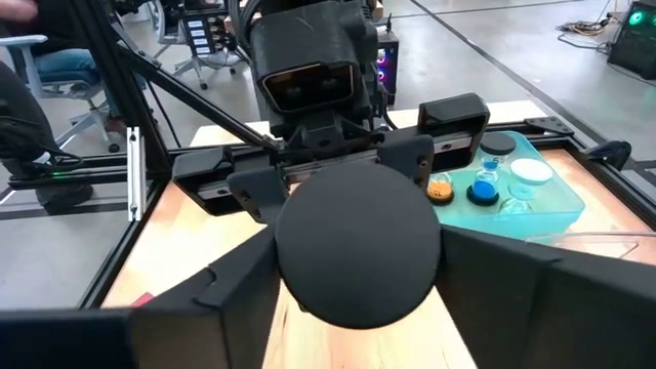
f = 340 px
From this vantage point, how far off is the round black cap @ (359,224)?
Approx. 9.0 centimetres
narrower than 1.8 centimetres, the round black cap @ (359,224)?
No
